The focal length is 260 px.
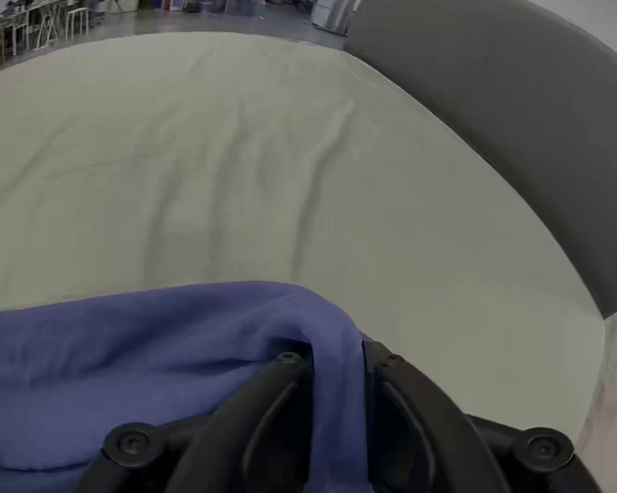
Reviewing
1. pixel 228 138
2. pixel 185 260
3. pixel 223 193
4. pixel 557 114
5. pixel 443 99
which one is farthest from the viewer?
pixel 443 99

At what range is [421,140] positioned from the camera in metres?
0.464

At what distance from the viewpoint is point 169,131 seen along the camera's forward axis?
282mm

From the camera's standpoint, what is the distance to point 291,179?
11.12 inches

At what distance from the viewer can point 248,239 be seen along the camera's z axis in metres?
0.221

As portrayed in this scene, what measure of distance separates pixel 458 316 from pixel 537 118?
0.583m

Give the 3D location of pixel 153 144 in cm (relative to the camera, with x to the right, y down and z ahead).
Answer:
(-18.6, -11.5, 26.0)

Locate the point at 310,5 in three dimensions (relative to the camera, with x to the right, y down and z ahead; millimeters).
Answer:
(-195, -7118, 5551)

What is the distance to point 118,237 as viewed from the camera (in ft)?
0.613

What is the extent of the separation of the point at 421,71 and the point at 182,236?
88.2 centimetres

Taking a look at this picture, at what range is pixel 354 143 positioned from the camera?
37.2 centimetres

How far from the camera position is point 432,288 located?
0.791 ft

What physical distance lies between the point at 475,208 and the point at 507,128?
367 mm

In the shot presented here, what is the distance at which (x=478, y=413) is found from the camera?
16.6 centimetres

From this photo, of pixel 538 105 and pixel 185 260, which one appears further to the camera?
pixel 538 105

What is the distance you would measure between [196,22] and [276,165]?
5043mm

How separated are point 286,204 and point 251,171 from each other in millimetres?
58

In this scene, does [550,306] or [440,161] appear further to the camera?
[440,161]

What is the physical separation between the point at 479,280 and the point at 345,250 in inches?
6.87

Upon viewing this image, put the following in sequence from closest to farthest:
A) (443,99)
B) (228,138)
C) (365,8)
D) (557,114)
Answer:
(228,138), (557,114), (443,99), (365,8)

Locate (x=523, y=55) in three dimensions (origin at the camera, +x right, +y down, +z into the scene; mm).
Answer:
(527, -483, 376)

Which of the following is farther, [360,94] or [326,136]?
[360,94]

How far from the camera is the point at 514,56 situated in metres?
0.400
